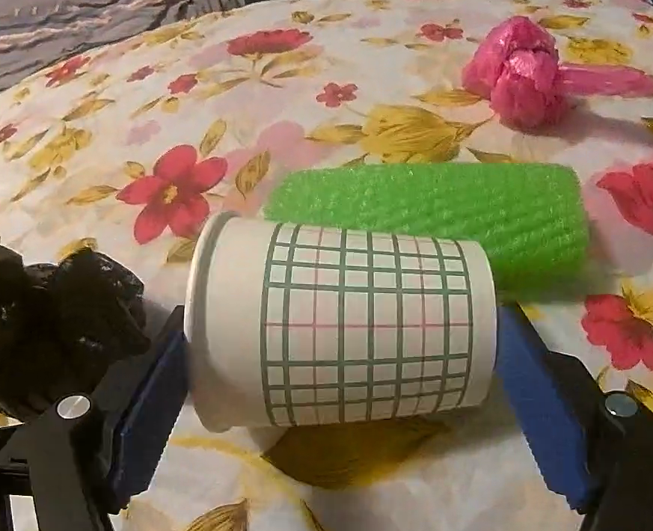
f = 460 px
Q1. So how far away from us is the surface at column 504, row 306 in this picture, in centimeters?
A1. Close to 11.4 centimeters.

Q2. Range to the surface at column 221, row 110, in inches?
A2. I'd say 12.0 inches.

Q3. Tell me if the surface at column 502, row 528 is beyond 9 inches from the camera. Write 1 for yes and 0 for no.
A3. 0

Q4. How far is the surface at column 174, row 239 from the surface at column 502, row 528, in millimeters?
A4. About 189 millimeters.

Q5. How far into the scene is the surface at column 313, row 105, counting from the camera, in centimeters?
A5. Maybe 28.7 centimeters.

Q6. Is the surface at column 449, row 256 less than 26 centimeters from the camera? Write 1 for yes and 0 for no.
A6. 1

